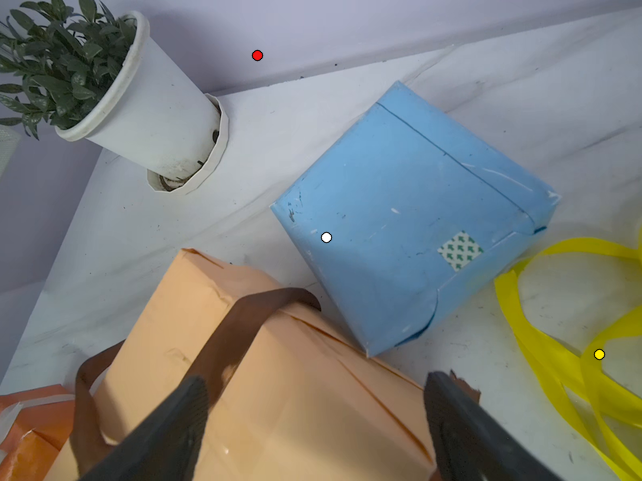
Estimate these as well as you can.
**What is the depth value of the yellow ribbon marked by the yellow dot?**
17.6 cm

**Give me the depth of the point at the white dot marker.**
19.4 cm

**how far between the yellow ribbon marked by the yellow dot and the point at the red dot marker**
47.7 cm

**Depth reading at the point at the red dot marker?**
39.6 cm

